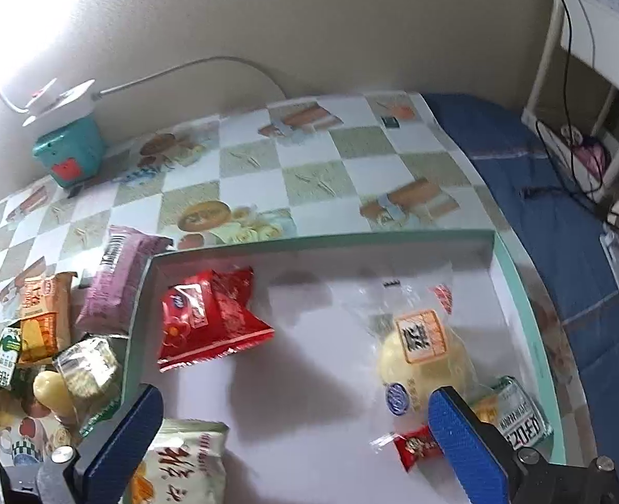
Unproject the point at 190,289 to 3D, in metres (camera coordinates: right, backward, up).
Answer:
(-0.079, -0.200, -0.023)

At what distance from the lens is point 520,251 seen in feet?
0.868

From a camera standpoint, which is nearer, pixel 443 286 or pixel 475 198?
pixel 443 286

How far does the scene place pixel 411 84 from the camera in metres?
0.437

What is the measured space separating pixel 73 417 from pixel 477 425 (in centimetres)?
27.2

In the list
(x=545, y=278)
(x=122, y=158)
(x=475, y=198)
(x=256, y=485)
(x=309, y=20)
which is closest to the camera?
(x=256, y=485)

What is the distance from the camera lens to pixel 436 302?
182mm

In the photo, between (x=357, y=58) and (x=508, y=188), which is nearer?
(x=508, y=188)

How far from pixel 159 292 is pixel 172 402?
87 millimetres

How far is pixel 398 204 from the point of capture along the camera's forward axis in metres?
0.296

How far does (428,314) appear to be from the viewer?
0.177 meters

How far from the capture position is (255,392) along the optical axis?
198mm

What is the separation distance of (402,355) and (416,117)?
13.26 inches

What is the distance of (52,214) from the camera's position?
32.5 centimetres

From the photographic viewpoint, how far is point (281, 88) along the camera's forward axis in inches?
16.20

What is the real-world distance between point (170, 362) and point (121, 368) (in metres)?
0.058

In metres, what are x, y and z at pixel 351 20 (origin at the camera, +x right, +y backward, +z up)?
(0.061, -0.349, 0.318)

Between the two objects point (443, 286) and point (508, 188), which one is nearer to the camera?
point (443, 286)

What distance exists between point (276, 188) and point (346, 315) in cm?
15.0

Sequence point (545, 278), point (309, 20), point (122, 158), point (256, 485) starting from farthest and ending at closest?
point (122, 158) → point (309, 20) → point (545, 278) → point (256, 485)

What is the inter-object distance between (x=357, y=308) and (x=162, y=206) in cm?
22.4

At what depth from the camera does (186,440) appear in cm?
13.9

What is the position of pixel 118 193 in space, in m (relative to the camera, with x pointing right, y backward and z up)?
(-0.227, -0.332, 0.078)
